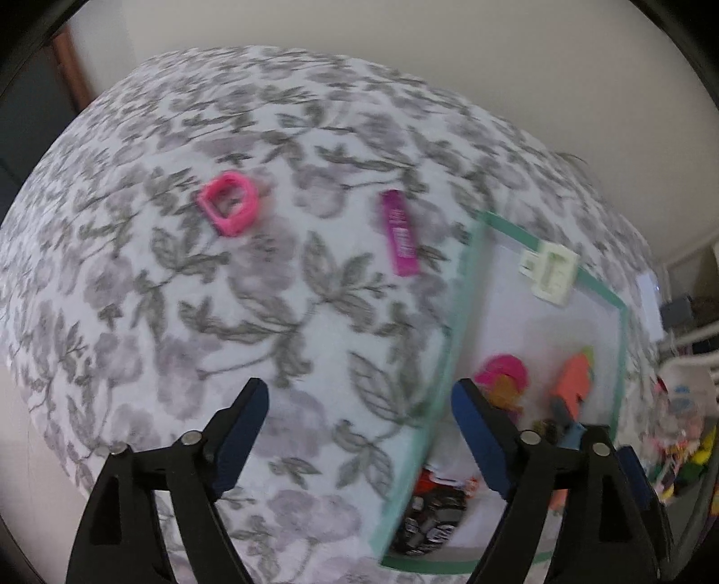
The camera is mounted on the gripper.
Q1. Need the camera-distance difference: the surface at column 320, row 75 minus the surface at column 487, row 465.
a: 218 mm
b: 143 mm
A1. a

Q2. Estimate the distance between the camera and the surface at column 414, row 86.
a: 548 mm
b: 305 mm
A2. b

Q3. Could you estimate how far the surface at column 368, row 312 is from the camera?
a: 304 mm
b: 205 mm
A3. b

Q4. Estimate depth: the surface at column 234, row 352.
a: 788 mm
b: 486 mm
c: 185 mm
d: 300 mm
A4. c

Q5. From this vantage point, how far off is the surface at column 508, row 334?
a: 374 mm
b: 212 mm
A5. b

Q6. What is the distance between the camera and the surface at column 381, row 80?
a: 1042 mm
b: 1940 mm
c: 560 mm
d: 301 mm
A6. d

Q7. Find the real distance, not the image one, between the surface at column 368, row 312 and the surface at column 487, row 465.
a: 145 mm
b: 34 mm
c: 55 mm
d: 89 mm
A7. a

